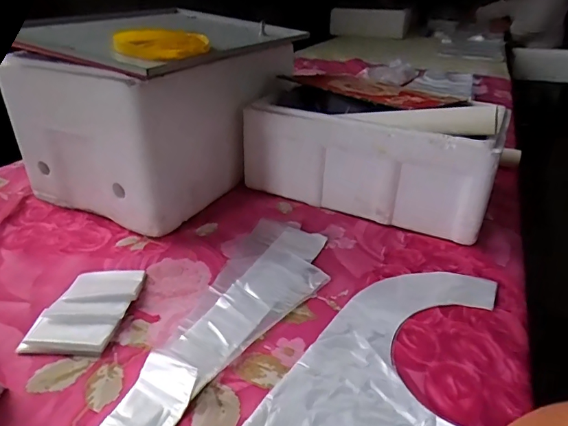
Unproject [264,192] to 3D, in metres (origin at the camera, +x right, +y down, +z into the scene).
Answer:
(-0.033, -0.036, 0.746)

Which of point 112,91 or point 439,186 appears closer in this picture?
point 112,91

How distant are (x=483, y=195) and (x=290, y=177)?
287mm

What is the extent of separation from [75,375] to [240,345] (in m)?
0.163

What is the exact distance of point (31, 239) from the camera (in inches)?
24.71

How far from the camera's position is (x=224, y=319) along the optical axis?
49.6cm

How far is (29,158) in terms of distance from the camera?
68.2 cm

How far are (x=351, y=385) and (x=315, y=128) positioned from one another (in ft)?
1.208

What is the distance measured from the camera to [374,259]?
61.4cm

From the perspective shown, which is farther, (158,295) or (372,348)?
(158,295)

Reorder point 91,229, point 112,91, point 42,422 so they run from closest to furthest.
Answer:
point 42,422 < point 112,91 < point 91,229

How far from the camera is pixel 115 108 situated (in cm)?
53.9

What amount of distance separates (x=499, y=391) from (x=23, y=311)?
1.717 ft

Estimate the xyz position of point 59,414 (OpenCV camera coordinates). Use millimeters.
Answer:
(-202, 181, 395)

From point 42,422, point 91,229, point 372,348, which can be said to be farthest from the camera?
point 91,229

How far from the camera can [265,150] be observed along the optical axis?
70.4 cm

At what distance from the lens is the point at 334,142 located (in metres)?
0.645

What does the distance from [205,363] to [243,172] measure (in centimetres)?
37.4

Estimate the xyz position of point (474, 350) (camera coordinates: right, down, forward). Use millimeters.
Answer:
(206, 149, 475)

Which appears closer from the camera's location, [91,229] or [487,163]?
[487,163]

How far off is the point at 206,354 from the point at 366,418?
6.64 inches

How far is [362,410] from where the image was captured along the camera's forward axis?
0.406 meters

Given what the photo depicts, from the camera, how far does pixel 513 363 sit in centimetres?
46.3
